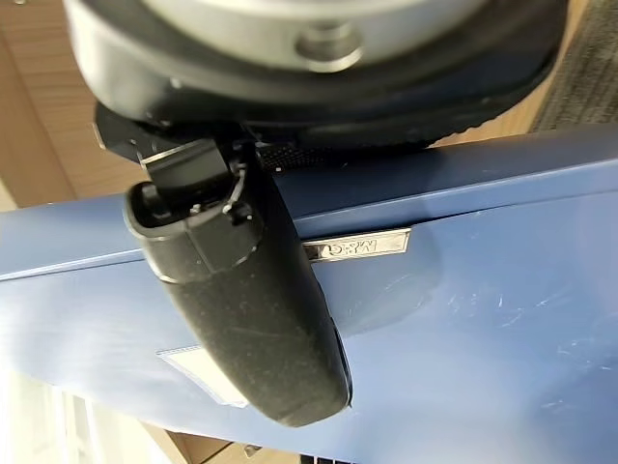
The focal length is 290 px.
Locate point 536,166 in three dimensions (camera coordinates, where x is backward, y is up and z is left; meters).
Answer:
(-0.082, 0.021, -0.064)

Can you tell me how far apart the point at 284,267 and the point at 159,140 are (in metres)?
0.04

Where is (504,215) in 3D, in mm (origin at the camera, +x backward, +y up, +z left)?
(-86, 8, -58)

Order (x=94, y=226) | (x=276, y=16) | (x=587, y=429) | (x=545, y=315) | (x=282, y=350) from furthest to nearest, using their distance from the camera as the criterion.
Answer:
(x=587, y=429) → (x=545, y=315) → (x=94, y=226) → (x=282, y=350) → (x=276, y=16)

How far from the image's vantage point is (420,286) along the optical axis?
0.330 feet

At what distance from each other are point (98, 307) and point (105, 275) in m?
0.02

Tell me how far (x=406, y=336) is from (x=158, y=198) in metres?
0.10

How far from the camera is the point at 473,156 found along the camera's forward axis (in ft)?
0.28

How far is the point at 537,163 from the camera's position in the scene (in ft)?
0.27

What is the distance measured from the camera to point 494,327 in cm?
11.5

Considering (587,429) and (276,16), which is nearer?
(276,16)

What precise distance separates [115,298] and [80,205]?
3.3cm

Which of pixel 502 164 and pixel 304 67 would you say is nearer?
pixel 304 67

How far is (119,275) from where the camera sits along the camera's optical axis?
0.299 ft

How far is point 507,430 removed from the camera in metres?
0.18

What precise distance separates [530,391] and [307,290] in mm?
153

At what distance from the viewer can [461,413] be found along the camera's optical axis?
162mm

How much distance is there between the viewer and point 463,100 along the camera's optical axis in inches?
2.19

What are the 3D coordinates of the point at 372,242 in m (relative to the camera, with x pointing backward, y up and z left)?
(-0.089, 0.000, -0.019)

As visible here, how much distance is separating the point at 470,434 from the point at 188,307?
0.20 metres

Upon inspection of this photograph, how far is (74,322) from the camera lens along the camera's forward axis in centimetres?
10.4

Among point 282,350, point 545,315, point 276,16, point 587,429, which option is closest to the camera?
point 276,16

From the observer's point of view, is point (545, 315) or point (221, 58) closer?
point (221, 58)
